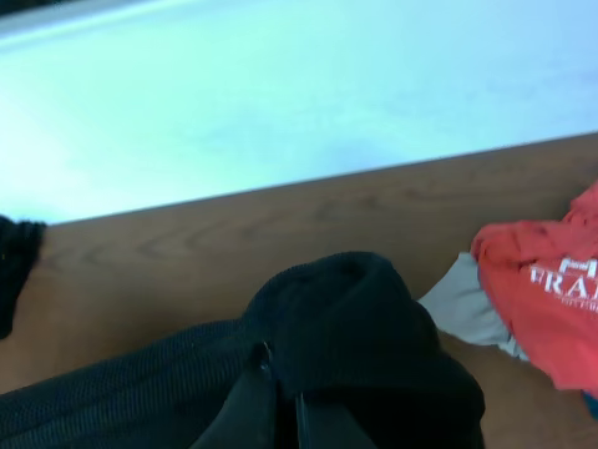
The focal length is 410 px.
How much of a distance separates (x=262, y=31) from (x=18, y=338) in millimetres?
642

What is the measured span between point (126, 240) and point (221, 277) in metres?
0.228

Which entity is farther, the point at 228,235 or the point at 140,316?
the point at 228,235

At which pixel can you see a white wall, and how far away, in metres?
(265,101), 0.640 metres

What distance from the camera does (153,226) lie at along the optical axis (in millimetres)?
782

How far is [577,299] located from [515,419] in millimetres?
160

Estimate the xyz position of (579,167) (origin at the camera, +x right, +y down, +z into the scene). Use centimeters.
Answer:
(47.8, -9.6, 69.5)

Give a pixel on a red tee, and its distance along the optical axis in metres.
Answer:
(591, 299), 0.477 metres

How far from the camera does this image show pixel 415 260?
0.641 meters

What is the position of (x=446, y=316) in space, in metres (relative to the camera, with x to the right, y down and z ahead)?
(0.206, 0.128, 0.570)

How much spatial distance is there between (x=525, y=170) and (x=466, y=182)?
10.2 cm

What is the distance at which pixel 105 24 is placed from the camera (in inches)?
21.13

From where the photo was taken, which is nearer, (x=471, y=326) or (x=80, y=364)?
(x=471, y=326)

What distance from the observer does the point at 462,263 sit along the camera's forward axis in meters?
0.612

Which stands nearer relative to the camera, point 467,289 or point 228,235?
point 467,289

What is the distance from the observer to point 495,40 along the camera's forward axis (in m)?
0.591

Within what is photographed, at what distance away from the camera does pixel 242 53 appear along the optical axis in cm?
57.8

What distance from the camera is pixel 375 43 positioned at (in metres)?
0.581

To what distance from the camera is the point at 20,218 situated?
80.9 centimetres
